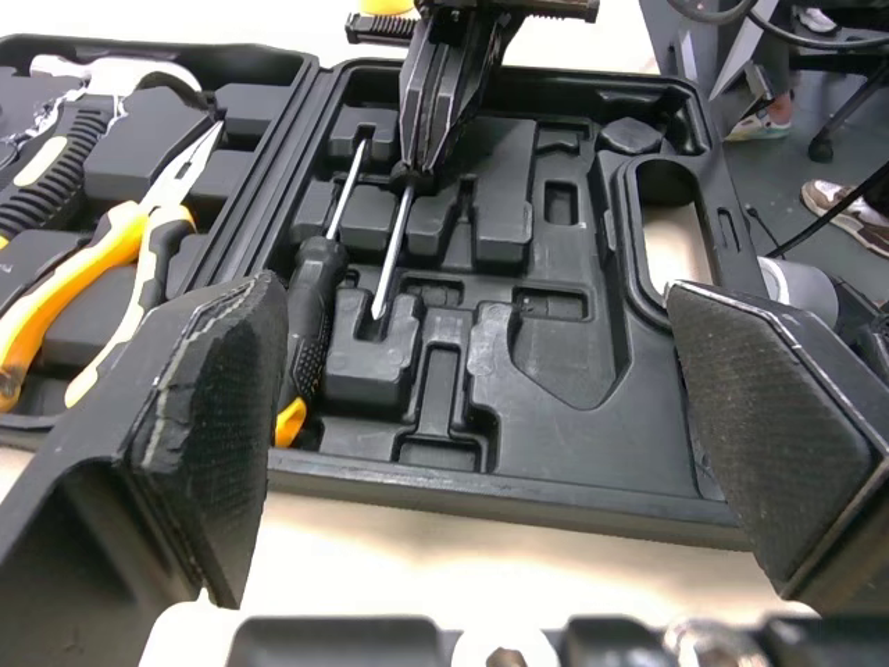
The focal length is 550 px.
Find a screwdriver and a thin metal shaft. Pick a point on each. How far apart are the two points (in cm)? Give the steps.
Screwdriver: at (322, 260), depth ≈ 20.3 cm
Thin metal shaft: at (378, 309), depth ≈ 19.6 cm
Gap in the image plane ≈ 2.8 cm
Depth gap = 20.3 − 19.6 = 0.7 cm
Straight-line distance = √(gap in the image plane² + depth gap²) = √(2.8² + 0.7²) = 2.9 cm
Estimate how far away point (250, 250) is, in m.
0.202
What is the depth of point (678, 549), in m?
0.167
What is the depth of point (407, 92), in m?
0.219
